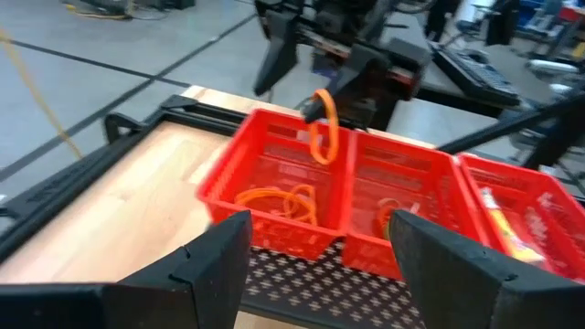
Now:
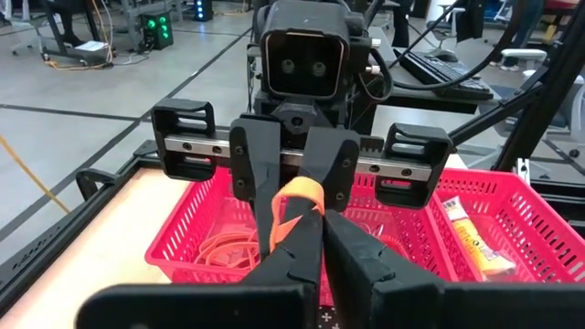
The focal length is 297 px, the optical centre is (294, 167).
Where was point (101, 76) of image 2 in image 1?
[120, 28]
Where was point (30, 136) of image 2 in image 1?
[44, 78]
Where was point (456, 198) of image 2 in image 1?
[487, 189]
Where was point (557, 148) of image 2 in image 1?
[565, 168]
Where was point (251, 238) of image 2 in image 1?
[288, 196]
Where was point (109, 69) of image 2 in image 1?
[128, 22]
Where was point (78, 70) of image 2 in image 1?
[96, 18]
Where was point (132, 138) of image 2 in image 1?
[145, 95]
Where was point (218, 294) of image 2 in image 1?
on the gripper
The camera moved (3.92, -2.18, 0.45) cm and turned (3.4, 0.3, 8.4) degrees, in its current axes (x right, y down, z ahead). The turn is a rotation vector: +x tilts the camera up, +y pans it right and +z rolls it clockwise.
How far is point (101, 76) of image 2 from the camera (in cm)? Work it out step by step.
Same point in image 1: (120, 28)
Lens distortion: small
Without the rotation = (120, 28) rotated by (-3.4, -0.3, -8.4) degrees = (105, 75)
Parallax in x = 105 - 101 = 4 px, too small to triangulate
Estimated depth ~ 328.1 cm
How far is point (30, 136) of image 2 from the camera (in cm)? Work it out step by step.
Same point in image 1: (44, 78)
Lens distortion: small
Without the rotation = (44, 78) rotated by (-3.4, -0.3, -8.4) degrees = (35, 133)
Parallax in x = 35 - 30 = 5 px, too small to triangulate
Estimated depth ~ 222.7 cm
